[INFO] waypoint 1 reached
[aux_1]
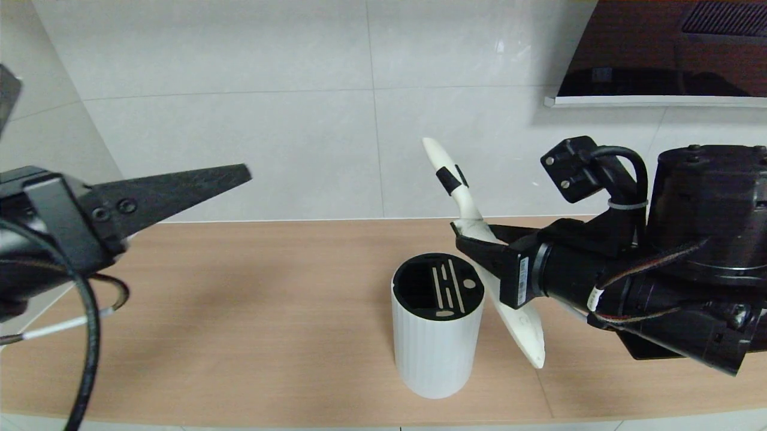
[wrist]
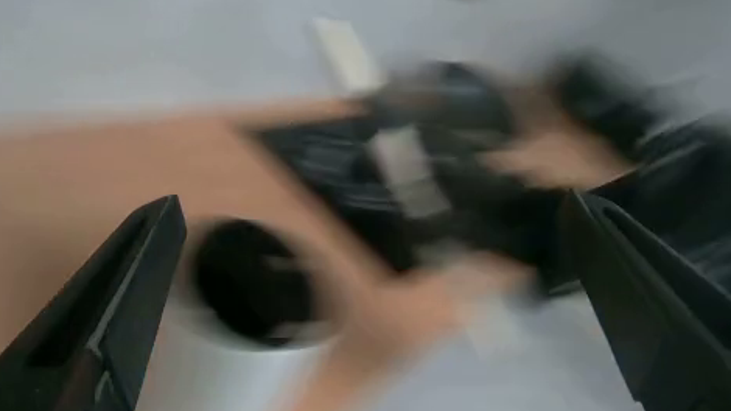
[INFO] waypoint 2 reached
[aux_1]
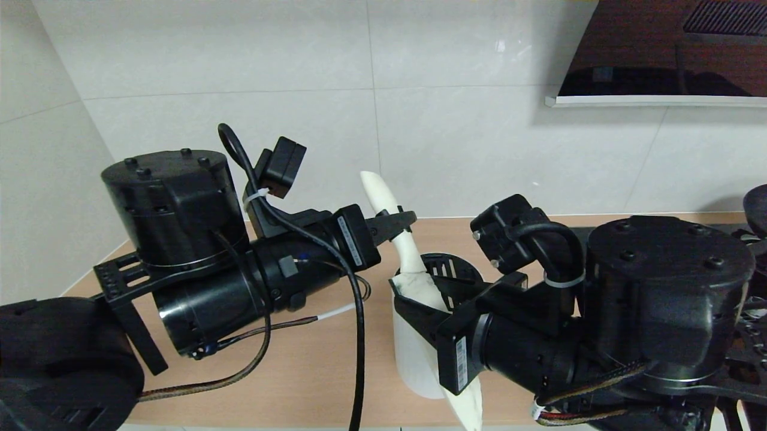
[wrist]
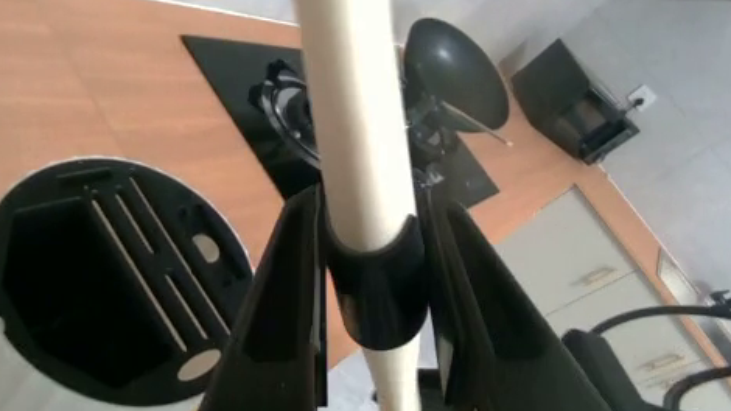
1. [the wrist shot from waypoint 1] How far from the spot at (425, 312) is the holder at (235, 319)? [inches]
19.2
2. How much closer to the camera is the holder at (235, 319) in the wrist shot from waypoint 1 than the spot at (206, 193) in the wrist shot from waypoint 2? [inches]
8.2
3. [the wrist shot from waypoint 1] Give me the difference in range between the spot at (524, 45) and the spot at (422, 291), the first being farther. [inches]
41.1
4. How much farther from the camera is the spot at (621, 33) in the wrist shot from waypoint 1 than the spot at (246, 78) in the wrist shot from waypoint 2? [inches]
36.4
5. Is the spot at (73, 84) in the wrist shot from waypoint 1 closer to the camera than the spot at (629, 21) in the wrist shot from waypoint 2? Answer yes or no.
yes
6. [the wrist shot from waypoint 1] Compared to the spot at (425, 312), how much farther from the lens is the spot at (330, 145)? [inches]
11.0
